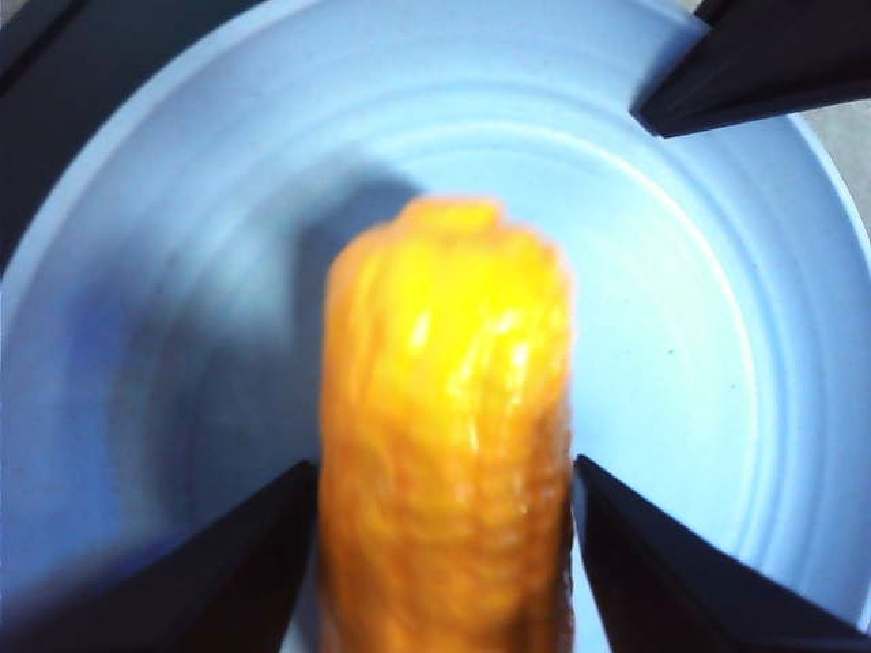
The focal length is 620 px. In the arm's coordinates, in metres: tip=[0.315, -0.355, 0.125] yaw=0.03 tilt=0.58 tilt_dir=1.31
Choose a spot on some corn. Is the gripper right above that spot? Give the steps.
Corn: pixel (442, 450)
Going straight down, the gripper lands at: (450, 475)
Offset right in the image ~ -0.005 m
Offset up in the image ~ 0.005 m
Image right, in the arm's axes = (cos(yaw), sin(yaw)) = (cos(0.03), sin(0.03)) = (1.000, 0.030)
Image up, in the arm's axes = (-sin(yaw), cos(yaw)) = (-0.030, 1.000)
Move = offset right * image right + offset up * image up = -0.005 * (1.000, 0.030) + 0.005 * (-0.030, 1.000) = (-0.005, 0.005) m
New position = tip + move = (0.315, -0.355) + (-0.005, 0.005) = (0.310, -0.350) m
Length of the move = sqrt((-0.005)**2 + 0.005**2) = 0.007 m
Lined up (within 0.02 m)? 0.007 < 0.02, so yes
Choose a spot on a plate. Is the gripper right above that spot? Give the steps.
Plate: pixel (708, 342)
Going straight down, the gripper lands at: (450, 475)
Offset right in the image ~ 0.081 m
Offset up in the image ~ 0.036 m
Image right, in the arm's axes = (cos(yaw), sin(yaw)) = (cos(0.03), sin(0.03)) = (1.000, 0.030)
Image up, in the arm's axes = (-sin(yaw), cos(yaw)) = (-0.030, 1.000)
Move = offset right * image right + offset up * image up = 0.081 * (1.000, 0.030) + 0.036 * (-0.030, 1.000) = (0.080, 0.038) m
New position = tip + move = (0.315, -0.355) + (0.080, 0.038) = (0.395, -0.317) m
Length of the move = sqrt(0.080**2 + 0.038**2) = 0.089 m
Lined up (within 0.02 m)? 0.089 >= 0.02, so no
